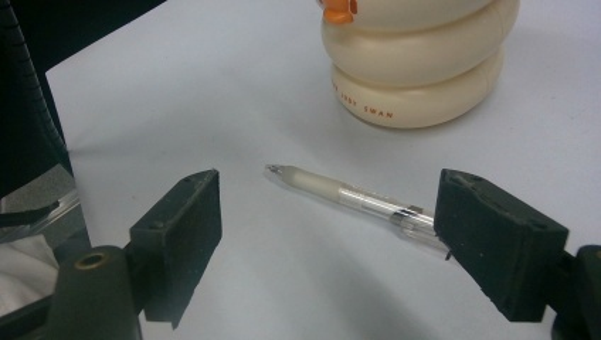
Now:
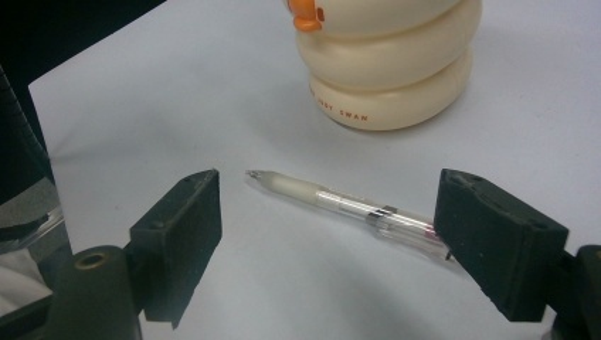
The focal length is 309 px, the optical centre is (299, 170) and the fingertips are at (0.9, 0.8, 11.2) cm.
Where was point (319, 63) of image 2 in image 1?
[345, 56]
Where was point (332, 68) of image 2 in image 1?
[358, 62]
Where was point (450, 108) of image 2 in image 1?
[478, 107]
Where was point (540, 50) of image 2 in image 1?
[577, 51]
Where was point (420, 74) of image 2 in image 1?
[450, 72]
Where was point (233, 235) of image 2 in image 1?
[250, 231]
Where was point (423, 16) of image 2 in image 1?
[459, 11]
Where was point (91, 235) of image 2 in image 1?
[108, 224]
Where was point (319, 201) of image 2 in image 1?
[341, 198]
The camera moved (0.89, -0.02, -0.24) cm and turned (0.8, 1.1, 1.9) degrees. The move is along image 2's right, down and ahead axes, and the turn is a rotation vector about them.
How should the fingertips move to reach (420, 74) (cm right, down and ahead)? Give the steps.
Match in image 1: (450, 72)
Lens distortion: small
Corrected for the turn = (450, 72) rotated by (-0.8, -1.1, -1.9) degrees = (439, 73)
Disparity in x = 439 − 420 = 19 px
Pixels from centre = 439 − 299 = 140 px
Depth = (focal length × move right − pixels from centre × move ahead) / disparity = (309 × 0.89 − 140 × (-0.24)) / 19 = (275.01 − (-33.6)) / 19 = 308.61 / 19 = 16.2 cm
Right of the camera = (x − centre x) × depth / focal length = (420 − 299) × 16.2 / 309 = 6.3 cm
Down from the camera = (y − centre y) × depth / focal length = (74 − 170) × 16.2 / 309 = -5.0 cm
Offset = (right, down, depth) − fingertips = (6.3, -5.0, 16.2) − (0.9, 0.8, 11.2) = (5.4, -5.8, 5.0) cm
Would closing now pinch that exact spot? no
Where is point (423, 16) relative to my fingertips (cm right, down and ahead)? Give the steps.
Match in image 1: (459, 11)
Lens distortion: small
Corrected for the turn = (459, 11) rotated by (-0.8, -1.1, -1.9) degrees = (445, 13)
Disparity in x = 445 − 423 = 22 px
Pixels from centre = 445 − 299 = 146 px
Depth = (focal length × move right − pixels from centre × move ahead) / disparity = (309 × 0.89 − 146 × (-0.24)) / 22 = (275.01 − (-35.04)) / 22 = 310.05 / 22 = 14.1 cm
Right of the camera = (x − centre x) × depth / focal length = (423 − 299) × 14.1 / 309 = 5.7 cm
Down from the camera = (y − centre y) × depth / focal length = (16 − 170) × 14.1 / 309 = -7.0 cm
Offset = (right, down, depth) − fingertips = (5.7, -7.0, 14.1) − (0.9, 0.8, 11.2) = (4.8, -7.8, 2.9) cm
Would closing now pinch that exact spot? no
